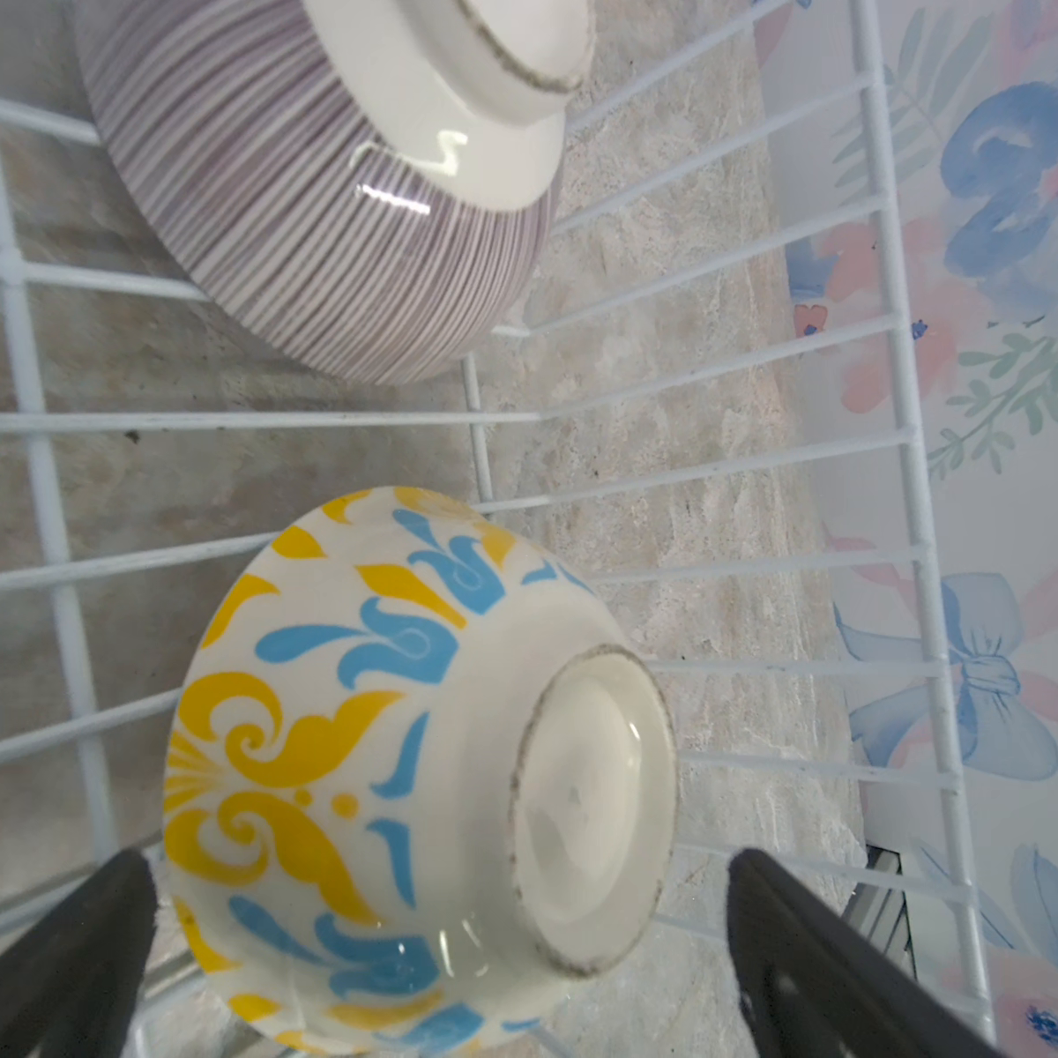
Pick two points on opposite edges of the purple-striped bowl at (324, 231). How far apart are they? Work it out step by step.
Actual size ≈ 8.6 cm
Opposite edges: (129, 192), (558, 192)
Apparent size = 558 - 129 = 429 px
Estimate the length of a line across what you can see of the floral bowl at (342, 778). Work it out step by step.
Actual size ≈ 10.0 cm
Opposite edges: (168, 766), (678, 778)
Apparent size = √((678 - 168)² + (778 - 766)²) = 510 px
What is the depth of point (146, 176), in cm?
10.6
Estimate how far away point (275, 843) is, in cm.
9.9
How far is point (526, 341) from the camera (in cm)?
23.0
